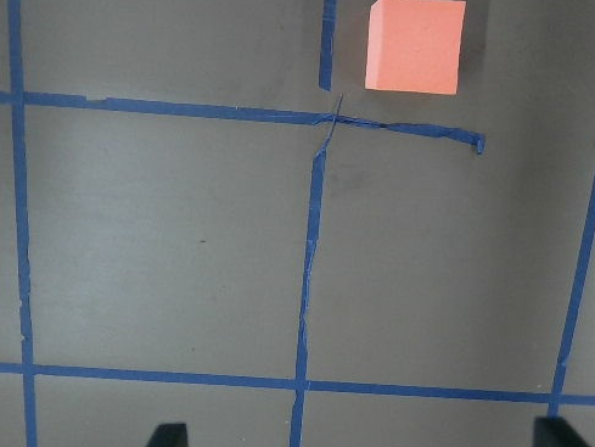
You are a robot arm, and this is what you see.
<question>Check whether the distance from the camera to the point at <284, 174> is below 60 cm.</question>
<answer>Yes</answer>
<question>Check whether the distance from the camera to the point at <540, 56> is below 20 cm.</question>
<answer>No</answer>
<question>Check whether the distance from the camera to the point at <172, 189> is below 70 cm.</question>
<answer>Yes</answer>
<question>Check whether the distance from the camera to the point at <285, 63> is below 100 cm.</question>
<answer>Yes</answer>
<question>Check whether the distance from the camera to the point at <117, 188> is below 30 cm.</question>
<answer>No</answer>
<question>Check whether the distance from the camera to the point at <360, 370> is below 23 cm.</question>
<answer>No</answer>
